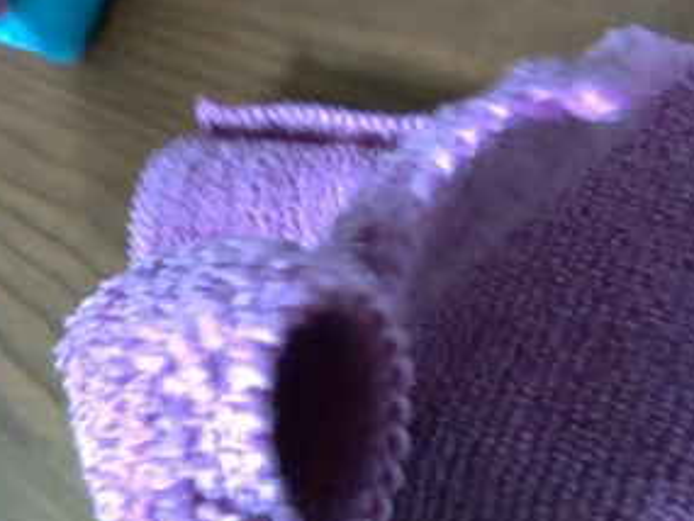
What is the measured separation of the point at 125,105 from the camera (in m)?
0.22

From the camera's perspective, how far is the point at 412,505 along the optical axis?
5.23 inches

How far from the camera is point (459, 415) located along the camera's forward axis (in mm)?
134

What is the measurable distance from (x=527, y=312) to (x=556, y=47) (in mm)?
57

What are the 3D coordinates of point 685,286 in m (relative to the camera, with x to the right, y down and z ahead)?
(0.053, 0.004, 0.135)

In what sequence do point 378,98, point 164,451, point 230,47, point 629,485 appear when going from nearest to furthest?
point 164,451 < point 629,485 < point 378,98 < point 230,47

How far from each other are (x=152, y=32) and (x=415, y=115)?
8.6 centimetres

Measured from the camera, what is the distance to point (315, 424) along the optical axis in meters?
0.08

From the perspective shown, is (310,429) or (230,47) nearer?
(310,429)

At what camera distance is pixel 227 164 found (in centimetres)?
18.3

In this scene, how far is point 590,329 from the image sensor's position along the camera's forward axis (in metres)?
0.14

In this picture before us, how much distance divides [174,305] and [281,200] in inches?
3.82

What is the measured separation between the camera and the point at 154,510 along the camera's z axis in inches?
2.81

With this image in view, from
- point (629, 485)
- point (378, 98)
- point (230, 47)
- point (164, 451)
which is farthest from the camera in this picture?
point (230, 47)

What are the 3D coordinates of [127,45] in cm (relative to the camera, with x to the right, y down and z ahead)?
(-6.3, -6.2, 21.9)

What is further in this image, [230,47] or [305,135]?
[230,47]

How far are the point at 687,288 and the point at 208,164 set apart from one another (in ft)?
0.34

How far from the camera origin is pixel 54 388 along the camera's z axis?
0.22 m

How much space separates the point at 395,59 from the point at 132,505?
12.8cm

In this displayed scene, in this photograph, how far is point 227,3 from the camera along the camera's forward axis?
202 mm

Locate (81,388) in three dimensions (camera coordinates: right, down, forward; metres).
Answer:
(-0.030, 0.014, 0.086)

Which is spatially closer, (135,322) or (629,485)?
(135,322)

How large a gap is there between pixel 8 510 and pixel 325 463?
179 millimetres
